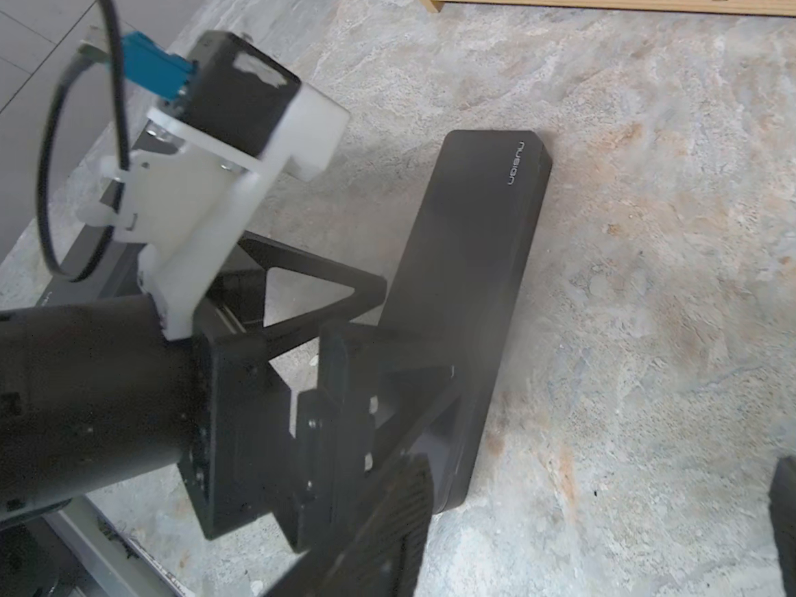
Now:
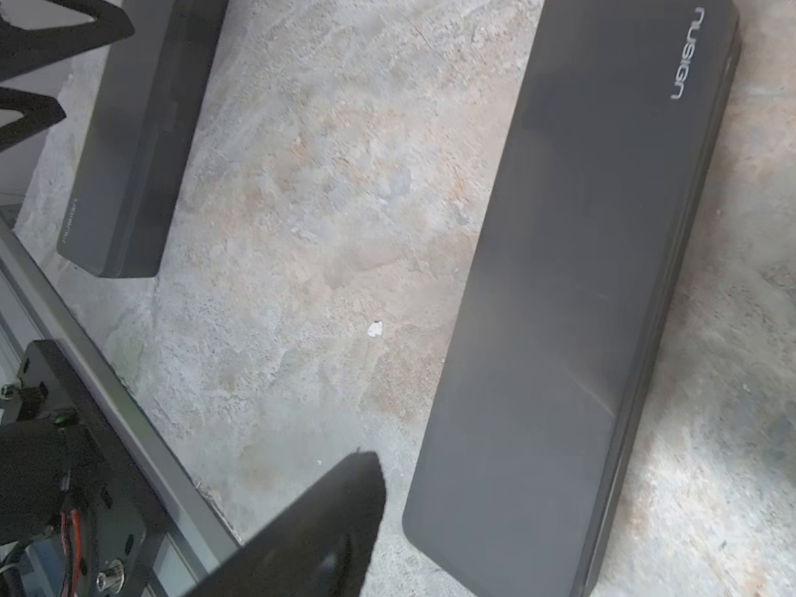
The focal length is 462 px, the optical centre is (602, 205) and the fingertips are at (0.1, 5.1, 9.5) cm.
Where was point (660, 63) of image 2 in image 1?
[502, 168]
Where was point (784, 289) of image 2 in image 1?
[581, 287]
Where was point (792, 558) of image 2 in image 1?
[585, 441]
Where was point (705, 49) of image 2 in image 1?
[524, 160]
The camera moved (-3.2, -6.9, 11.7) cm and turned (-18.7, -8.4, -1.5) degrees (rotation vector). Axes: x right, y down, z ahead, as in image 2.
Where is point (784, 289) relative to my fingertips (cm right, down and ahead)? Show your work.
Match in image 1: (581, 287)
Lens distortion: small
Corrected for the turn = (581, 287) rotated by (18.7, 8.4, 1.5) degrees = (649, 135)
Disparity in y = 135 - 289 = -154 px
Pixels from centre = 135 - 205 = -70 px
Depth = (focal length * move down - pixels from centre * move ahead) / disparity = (462 * (-6.9) - (-70) * 11.7) / (-154) = (-3187.8 - (-819)) / (-154) = -2368.8 / (-154) = 15.4 cm
Right of the camera: about 6.1 cm
Down from the camera: about 2.6 cm
From the fingertips = (right, down, depth) - fingertips = (6.1, 2.6, 15.4) - (0.1, 5.1, 9.5) = (6.0, -2.5, 5.9) cm
Between the fingers? no
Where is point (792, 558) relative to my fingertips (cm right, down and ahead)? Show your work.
Match in image 1: (585, 441)
Lens distortion: small
Corrected for the turn = (585, 441) rotated by (18.7, 8.4, 1.5) degrees = (648, 274)
Disparity in y = 274 - 558 = -284 px
Pixels from centre = 274 - 205 = 69 px
Depth = (focal length * move down - pixels from centre * move ahead) / disparity = (462 * (-6.9) - 69 * 11.7) / (-284) = (-3187.8 - 807.3) / (-284) = -3995.1 / (-284) = 14.1 cm
Right of the camera: about 5.8 cm
Down from the camera: about 10.1 cm
From the fingertips = (right, down, depth) - fingertips = (5.8, 10.1, 14.1) - (0.1, 5.1, 9.5) = (5.7, 5.0, 4.6) cm
Between the fingers? no
